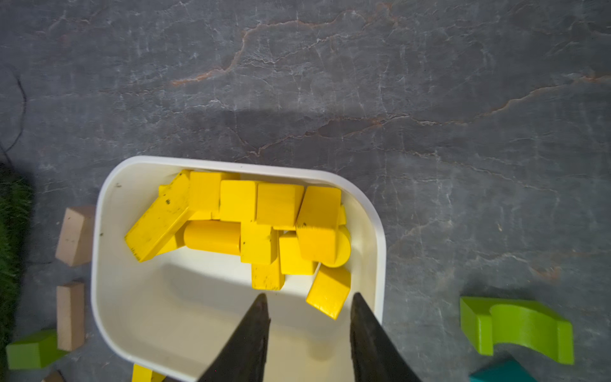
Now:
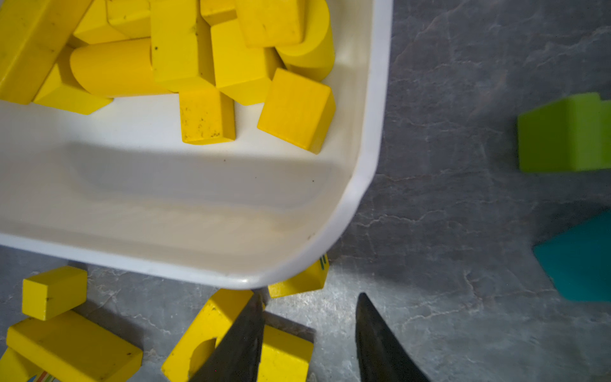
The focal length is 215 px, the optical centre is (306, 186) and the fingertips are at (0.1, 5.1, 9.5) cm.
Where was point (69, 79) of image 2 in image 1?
[181, 243]
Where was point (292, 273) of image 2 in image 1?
out of view
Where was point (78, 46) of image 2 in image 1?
[187, 222]
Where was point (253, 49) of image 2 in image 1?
[305, 260]
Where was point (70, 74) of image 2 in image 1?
[182, 240]
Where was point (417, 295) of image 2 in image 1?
out of view
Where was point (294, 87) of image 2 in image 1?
[329, 284]
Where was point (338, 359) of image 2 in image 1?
out of view
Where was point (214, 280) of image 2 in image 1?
out of view
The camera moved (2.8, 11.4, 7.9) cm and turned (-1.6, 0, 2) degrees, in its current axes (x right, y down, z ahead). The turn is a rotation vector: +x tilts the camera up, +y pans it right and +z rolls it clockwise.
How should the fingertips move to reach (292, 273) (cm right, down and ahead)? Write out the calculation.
Match in image 1: out of view, so can't triangulate
Depth by eye ≈ 7.1 cm
Right of the camera ≈ -0.5 cm
Down from the camera ≈ 2.7 cm
From the fingertips = (right, down, depth) - fingertips = (-0.5, 2.7, 7.1) - (0.1, 5.1, 9.5) = (-0.6, -2.4, -2.4) cm
Is that point where the fingertips would close? no
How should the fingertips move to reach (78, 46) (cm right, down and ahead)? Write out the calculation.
Match in image 1: (187, 222)
Lens distortion: small
Without the rotation = (187, 222) rotated by (1.6, 0, -2) degrees = (189, 220)
Parallax in y = 220 - 46 = 174 px
Pixels from centre = 220 - 186 = 34 px
Depth = (focal length * move down - pixels from centre * move ahead) / parallax = (215 * 11.4 - 34 * 7.9) / 174 = (2451 - 268.6) / 174 = 2182.4 / 174 = 12.5 cm
Right of the camera ≈ -13.3 cm
Down from the camera ≈ -7.6 cm
From the fingertips = (right, down, depth) - fingertips = (-13.3, -7.6, 12.5) - (0.1, 5.1, 9.5) = (-13.4, -12.7, 3.0) cm
Is that point where the fingertips would close? no
